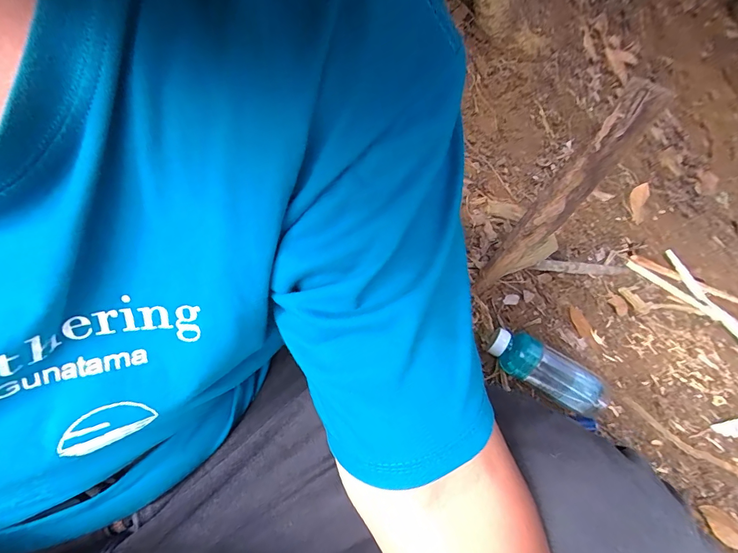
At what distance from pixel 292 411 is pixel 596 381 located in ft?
1.77

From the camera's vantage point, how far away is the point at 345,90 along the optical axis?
14.0 cm

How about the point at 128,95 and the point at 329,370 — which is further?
the point at 329,370

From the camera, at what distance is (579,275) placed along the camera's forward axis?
861mm

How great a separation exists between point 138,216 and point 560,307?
0.81m

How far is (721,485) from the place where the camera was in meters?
0.66

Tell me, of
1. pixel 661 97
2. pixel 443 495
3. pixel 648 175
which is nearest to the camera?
pixel 443 495

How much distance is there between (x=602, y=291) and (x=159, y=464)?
948 mm

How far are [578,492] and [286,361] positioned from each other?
227mm

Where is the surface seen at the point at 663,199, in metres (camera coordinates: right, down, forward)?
(1.062, -0.279, 1.360)

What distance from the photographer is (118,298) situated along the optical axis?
0.573ft

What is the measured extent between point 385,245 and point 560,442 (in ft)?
0.69

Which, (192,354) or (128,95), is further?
(192,354)

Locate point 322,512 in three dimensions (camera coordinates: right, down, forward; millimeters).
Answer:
(-33, 168, 268)

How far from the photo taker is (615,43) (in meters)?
1.61

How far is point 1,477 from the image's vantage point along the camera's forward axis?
0.17 metres

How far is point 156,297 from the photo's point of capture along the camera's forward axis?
176 mm

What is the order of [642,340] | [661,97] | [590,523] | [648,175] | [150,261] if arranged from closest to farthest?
[150,261], [590,523], [661,97], [642,340], [648,175]

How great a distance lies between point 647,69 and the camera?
6.394 ft

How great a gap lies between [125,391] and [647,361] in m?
0.95

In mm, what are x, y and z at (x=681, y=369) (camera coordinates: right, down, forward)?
(685, 204, 826)

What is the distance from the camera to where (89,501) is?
0.23m

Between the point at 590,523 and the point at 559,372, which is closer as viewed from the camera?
the point at 590,523
